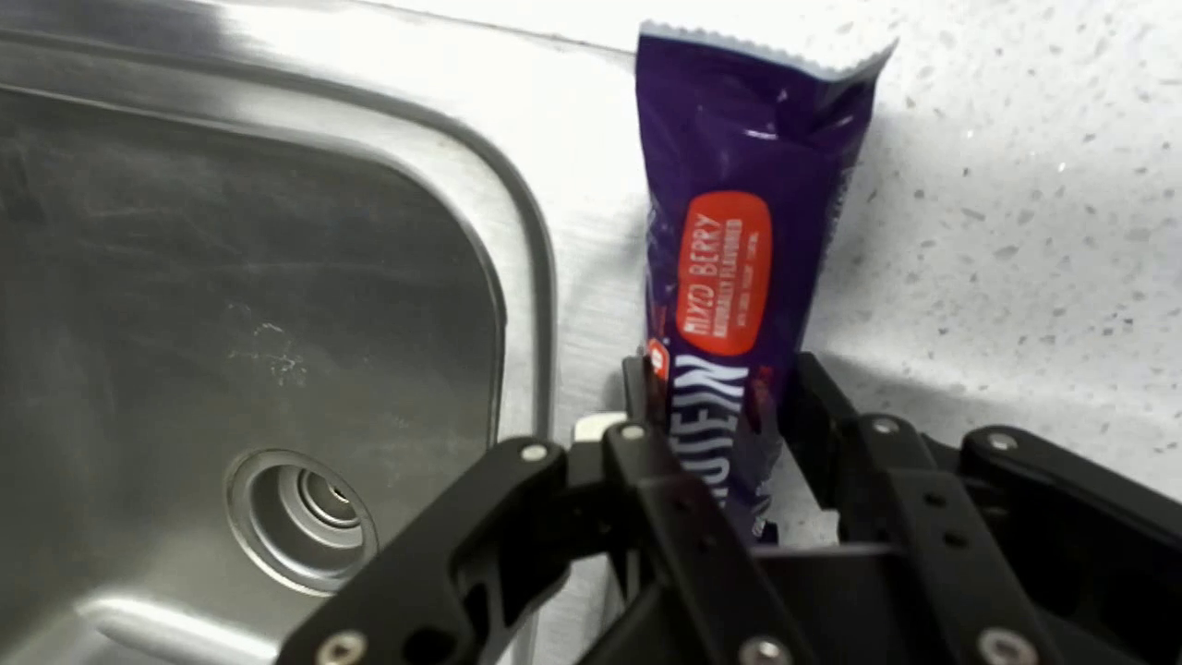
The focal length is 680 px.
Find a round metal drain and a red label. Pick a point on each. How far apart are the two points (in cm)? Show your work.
Round metal drain: pixel (301, 523), depth ≈ 47.4 cm
Red label: pixel (724, 266), depth ≈ 13.8 cm
Gap in the image plane ≈ 27.4 cm
Depth gap = 47.4 - 13.8 = 33.6 cm
Total distance = sqrt(gap in the image plane^2 + depth gap^2) = sqrt(27.4^2 + 33.6^2) = 43.4 cm
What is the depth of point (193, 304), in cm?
38.8
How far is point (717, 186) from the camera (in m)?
0.13
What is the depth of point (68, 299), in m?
0.40
